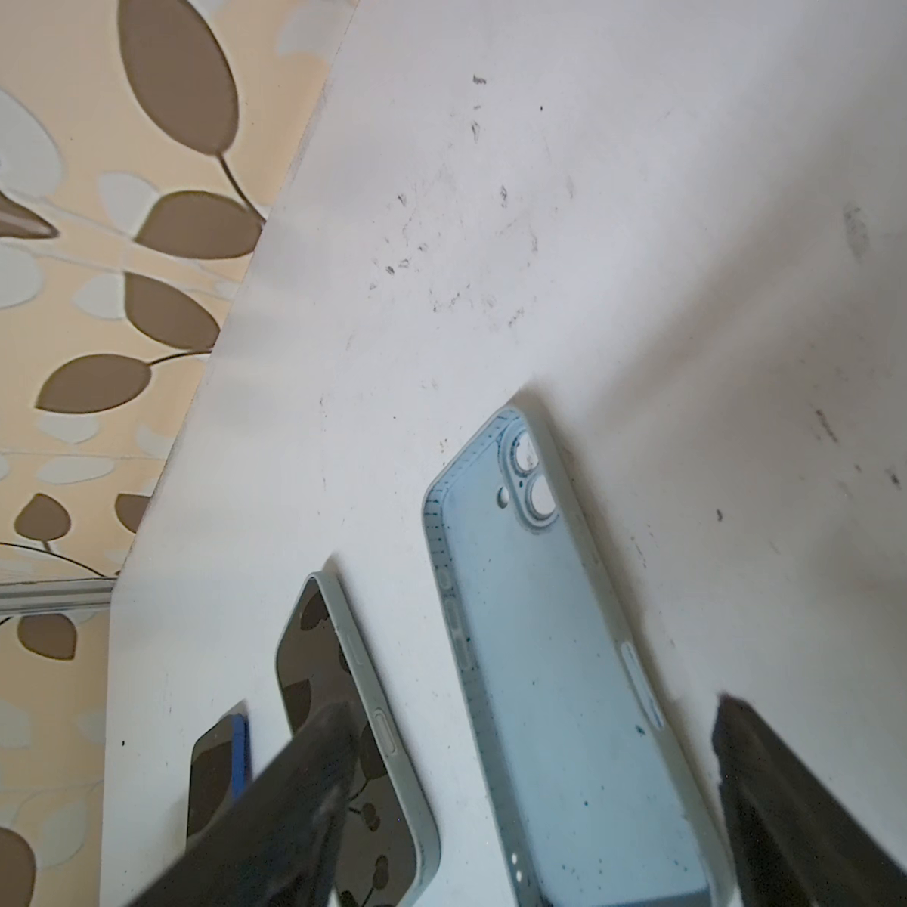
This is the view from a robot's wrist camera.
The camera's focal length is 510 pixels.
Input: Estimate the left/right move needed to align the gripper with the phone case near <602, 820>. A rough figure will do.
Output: Right by 2 centimetres
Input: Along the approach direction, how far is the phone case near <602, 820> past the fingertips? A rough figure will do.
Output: 3 centimetres
